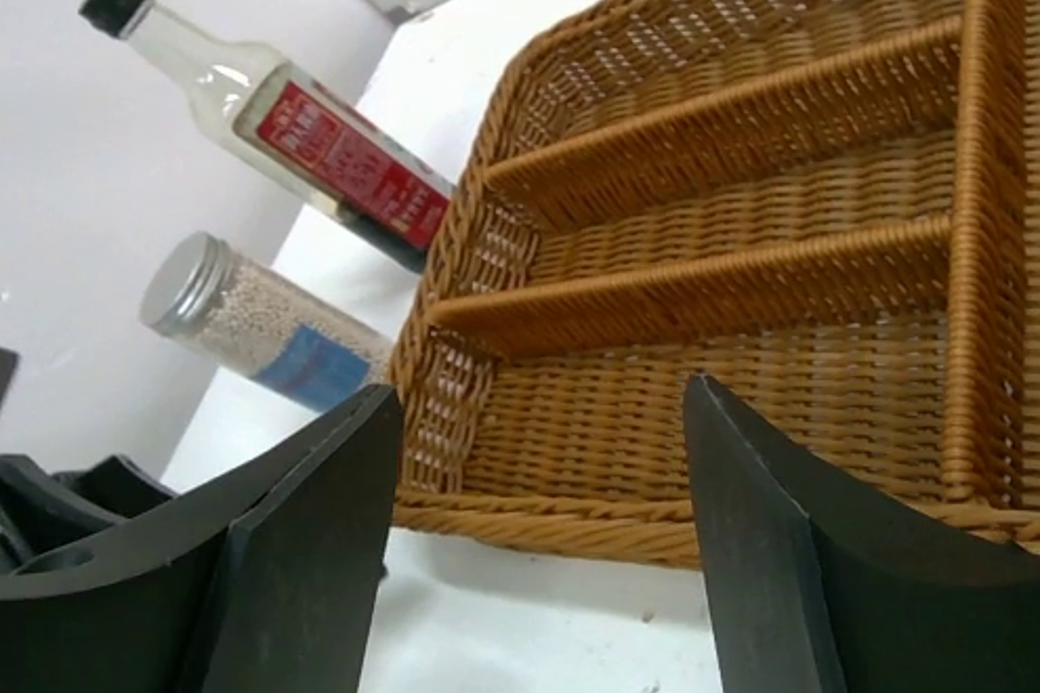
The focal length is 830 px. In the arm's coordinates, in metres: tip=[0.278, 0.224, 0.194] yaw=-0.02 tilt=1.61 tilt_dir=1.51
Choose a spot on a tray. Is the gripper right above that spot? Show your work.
Tray: at (776, 286)
Spot straight below the gripper: (919, 649)
Error right in the picture ≈ 0.000 m
Error up in the picture ≈ 0.118 m
Picture right, in the arm's axes = (cos(yaw), sin(yaw)) = (cos(-0.02), sin(-0.02)) = (1.000, -0.020)
Picture up, in the arm's axes = (-sin(yaw), cos(yaw)) = (0.020, 1.000)
Move = error right × picture right + error up × picture up = 0.000 × (1.000, -0.020) + 0.118 × (0.020, 1.000) = (0.002, 0.118) m
Goal = tip + move = (0.278, 0.224) + (0.002, 0.118) = (0.280, 0.342) m
Distance to move = √(0.002² + 0.118²) = 0.118 m
Lined up (within 0.02 m)? 0.118 ≥ 0.02, so no
